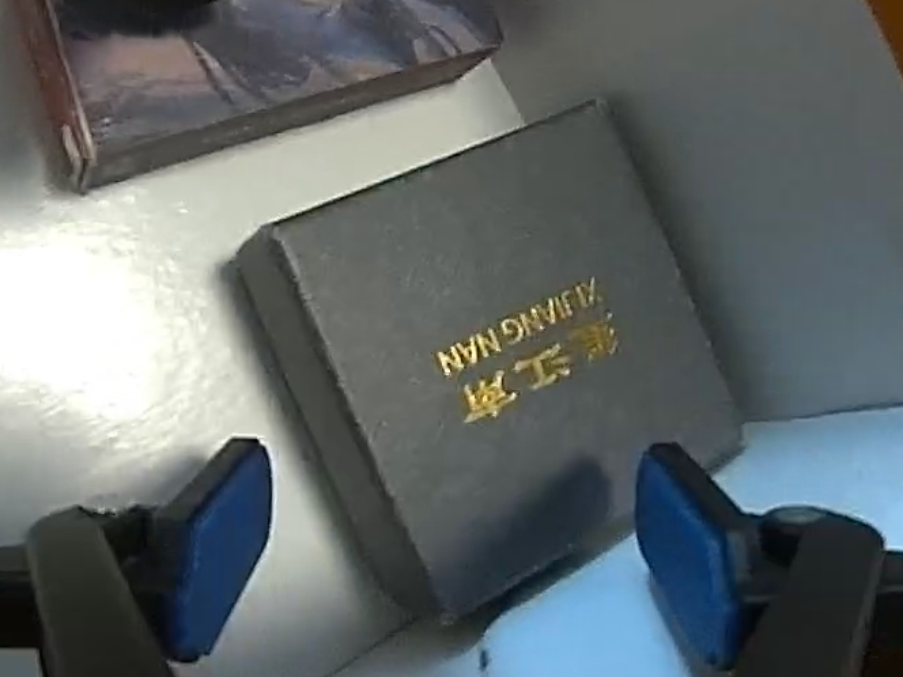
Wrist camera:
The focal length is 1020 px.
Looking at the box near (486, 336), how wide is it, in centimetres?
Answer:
I'd estimate 7.7 cm.
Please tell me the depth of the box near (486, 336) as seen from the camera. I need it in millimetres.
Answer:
The depth is 178 mm.
